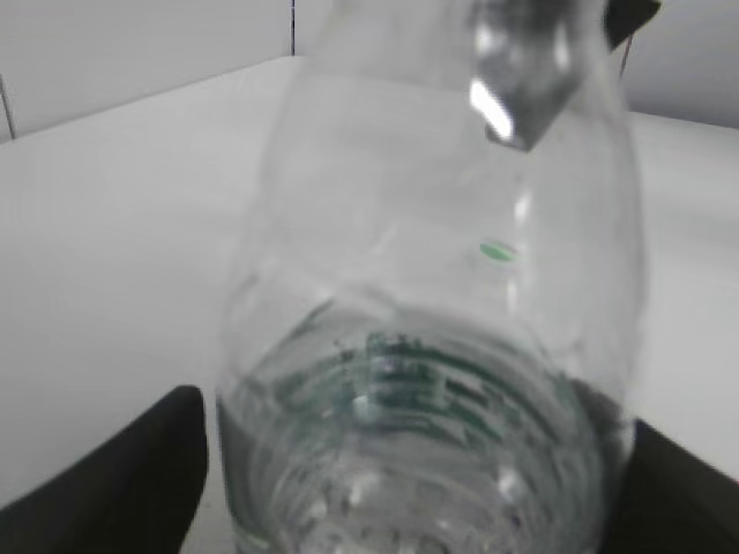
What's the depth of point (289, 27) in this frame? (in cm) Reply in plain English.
The z-distance from the camera to point (289, 27) is 71.1 centimeters.

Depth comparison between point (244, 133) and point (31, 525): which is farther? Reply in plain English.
In this photo, of point (244, 133) and point (31, 525), the more distant one is point (244, 133).

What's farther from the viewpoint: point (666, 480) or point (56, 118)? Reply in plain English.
Of point (666, 480) and point (56, 118), the more remote from the camera is point (56, 118).

